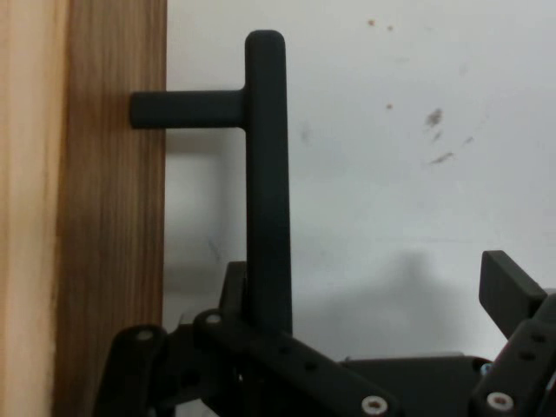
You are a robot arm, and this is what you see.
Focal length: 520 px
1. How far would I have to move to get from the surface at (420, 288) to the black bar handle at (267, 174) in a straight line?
4.0 in
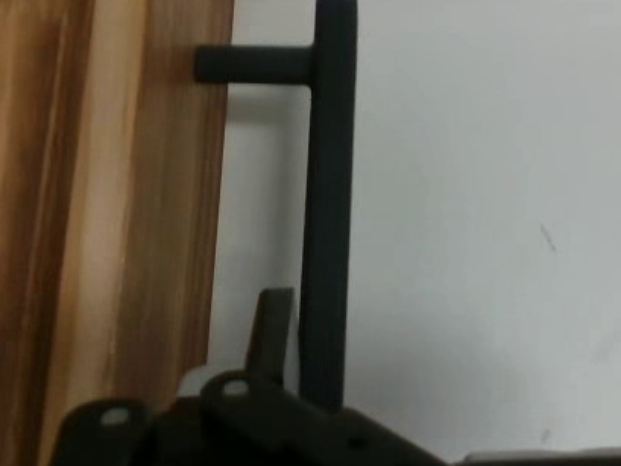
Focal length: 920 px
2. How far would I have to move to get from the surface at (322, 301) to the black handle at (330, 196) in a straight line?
1.3 in
